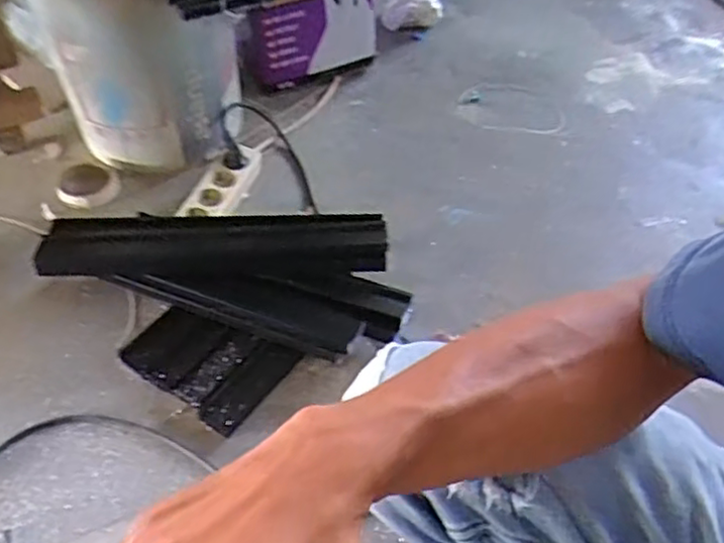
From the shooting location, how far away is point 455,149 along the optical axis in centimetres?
113.0

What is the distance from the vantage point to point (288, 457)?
0.992ft

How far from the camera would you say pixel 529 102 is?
1.192 metres

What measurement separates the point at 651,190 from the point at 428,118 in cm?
38.3

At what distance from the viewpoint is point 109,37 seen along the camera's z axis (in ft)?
3.070

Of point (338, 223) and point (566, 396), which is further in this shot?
point (338, 223)

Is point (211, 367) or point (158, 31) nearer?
point (211, 367)

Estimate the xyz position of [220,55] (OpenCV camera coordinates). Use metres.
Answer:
(-0.225, -0.345, 1.103)

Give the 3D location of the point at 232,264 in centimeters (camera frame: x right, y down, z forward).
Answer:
(-16.7, -0.8, 89.3)

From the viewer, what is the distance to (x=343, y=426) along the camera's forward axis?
0.314 m

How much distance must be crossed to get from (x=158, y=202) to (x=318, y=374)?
1.401 ft

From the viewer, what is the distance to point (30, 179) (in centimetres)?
109.3

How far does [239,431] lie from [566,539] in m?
0.485

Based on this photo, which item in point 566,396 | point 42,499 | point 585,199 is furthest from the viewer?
point 585,199

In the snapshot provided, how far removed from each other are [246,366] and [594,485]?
0.532m

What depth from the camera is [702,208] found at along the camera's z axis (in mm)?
1022

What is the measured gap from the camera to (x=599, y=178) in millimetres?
1063

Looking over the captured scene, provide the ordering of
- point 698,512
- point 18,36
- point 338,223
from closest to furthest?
point 698,512
point 338,223
point 18,36

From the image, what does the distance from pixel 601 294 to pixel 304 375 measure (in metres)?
0.509

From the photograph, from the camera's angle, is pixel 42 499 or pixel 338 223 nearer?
pixel 42 499

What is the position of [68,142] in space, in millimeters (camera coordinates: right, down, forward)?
(-492, -215, 1160)

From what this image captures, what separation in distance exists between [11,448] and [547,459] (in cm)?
67.1

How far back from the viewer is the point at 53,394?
33.31 inches
